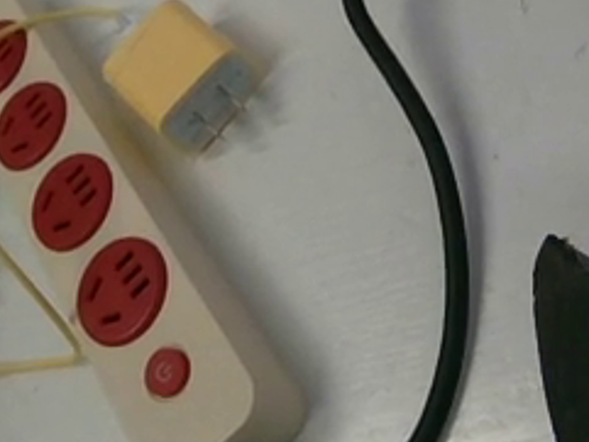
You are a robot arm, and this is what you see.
<question>If the white power strip at (196, 384) gets towed away from the middle of the image, which side goes first, left or right?
1) left
2) right</question>
<answer>1)</answer>
<question>Trimming the picture strip by strip from its top, does the yellow plug at (179, 72) survive longer than the white power strip at (196, 384)?
1) yes
2) no</question>
<answer>2)</answer>
